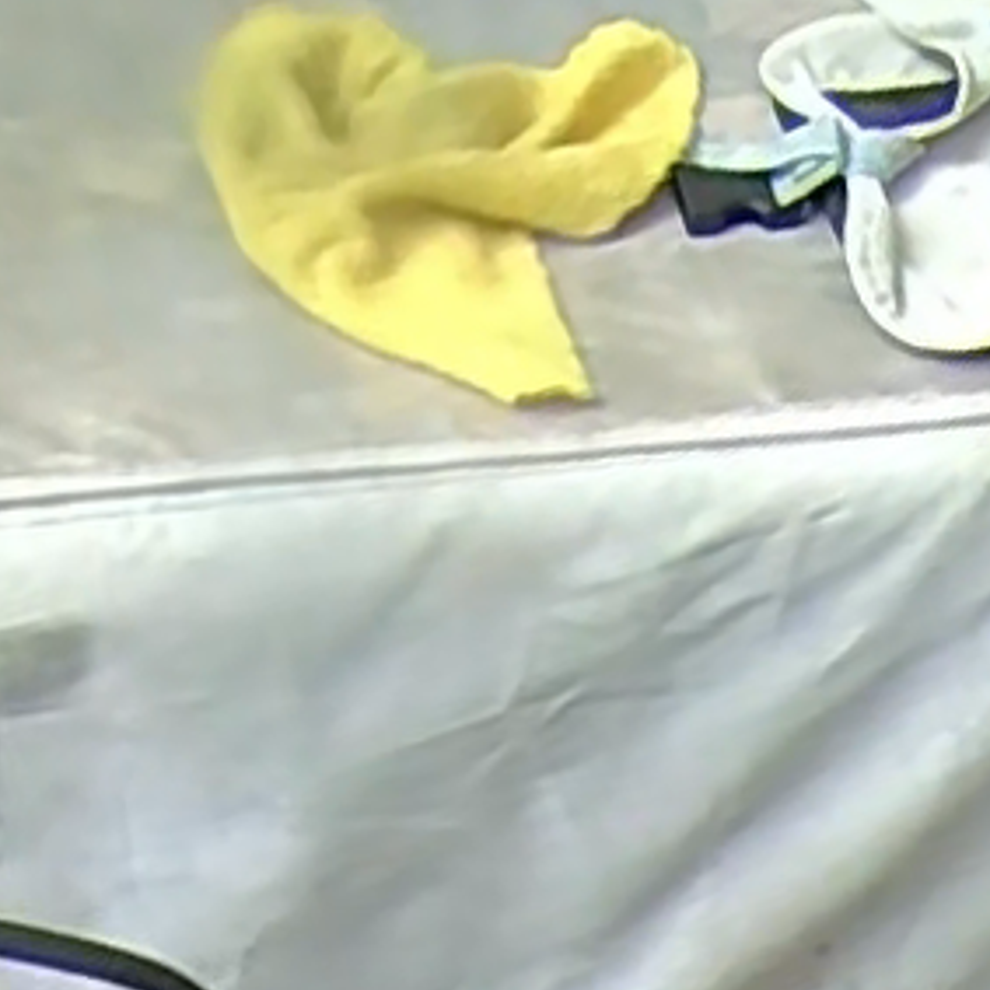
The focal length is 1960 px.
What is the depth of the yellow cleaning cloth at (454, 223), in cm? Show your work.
Opposite edges: (196, 126), (696, 126)
Actual size ~ 18.1 cm
Apparent size = 696 - 196 = 500 px
Depth = focal length * actual size / apparent size = 1960 * 18.1 / 500 = 71.0 cm
